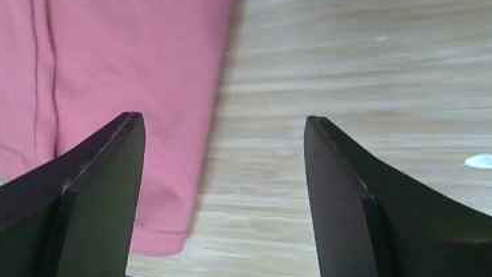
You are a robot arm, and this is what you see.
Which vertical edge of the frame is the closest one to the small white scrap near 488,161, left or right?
Right
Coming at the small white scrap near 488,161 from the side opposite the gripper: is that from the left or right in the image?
Right
